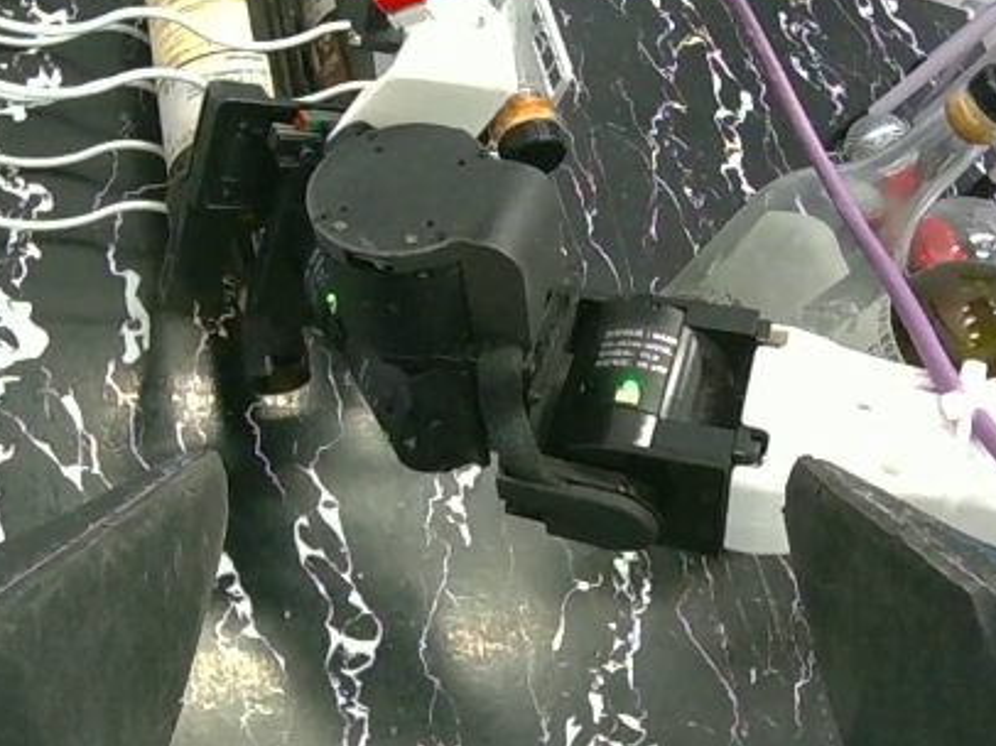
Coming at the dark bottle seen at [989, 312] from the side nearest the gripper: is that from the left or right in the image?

left

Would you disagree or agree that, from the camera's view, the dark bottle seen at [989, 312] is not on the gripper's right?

disagree

